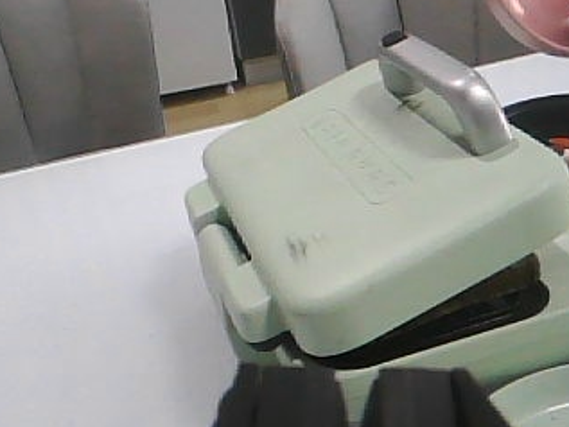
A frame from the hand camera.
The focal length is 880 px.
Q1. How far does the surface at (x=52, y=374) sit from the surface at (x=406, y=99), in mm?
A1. 285

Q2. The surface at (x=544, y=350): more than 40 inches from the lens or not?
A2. No

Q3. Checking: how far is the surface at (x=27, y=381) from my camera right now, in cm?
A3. 57.5

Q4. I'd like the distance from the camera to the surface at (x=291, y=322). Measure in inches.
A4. 17.0

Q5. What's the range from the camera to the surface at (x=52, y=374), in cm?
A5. 57.8

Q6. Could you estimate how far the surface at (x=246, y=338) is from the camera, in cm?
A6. 46.1

